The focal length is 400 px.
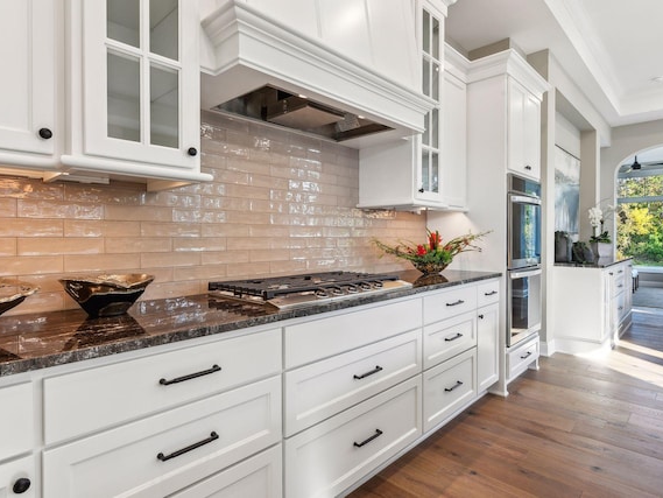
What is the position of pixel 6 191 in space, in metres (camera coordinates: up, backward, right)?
(0.19, -1.40, -1.11)

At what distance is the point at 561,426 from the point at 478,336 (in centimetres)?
74

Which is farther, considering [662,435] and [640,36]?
[640,36]

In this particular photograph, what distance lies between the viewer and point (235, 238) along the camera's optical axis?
208 centimetres

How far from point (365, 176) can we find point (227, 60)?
4.72ft

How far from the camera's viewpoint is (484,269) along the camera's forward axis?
319 centimetres

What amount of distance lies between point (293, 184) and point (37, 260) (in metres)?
1.29

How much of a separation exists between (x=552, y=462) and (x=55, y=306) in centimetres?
250

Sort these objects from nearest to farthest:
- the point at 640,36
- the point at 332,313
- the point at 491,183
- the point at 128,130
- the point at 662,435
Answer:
the point at 128,130
the point at 332,313
the point at 662,435
the point at 491,183
the point at 640,36

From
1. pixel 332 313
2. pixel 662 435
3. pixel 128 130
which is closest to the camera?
pixel 128 130

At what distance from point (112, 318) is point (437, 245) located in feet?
6.93

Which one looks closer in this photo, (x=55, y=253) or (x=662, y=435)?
(x=55, y=253)

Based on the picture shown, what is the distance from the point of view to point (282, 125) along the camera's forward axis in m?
2.27

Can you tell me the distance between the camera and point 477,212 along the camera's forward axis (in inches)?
127

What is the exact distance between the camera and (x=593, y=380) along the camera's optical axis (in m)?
3.37

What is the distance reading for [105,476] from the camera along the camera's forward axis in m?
1.08

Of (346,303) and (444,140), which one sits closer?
(346,303)

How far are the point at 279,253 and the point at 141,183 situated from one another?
0.81 meters

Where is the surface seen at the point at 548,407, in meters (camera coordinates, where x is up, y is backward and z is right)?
(-1.13, -2.84, 1.55)

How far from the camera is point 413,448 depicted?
7.59 feet

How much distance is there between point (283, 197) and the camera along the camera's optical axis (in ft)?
7.56

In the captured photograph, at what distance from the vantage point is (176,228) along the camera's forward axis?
6.07 feet

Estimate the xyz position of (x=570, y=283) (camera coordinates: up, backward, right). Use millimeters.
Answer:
(-369, -4214, 2530)
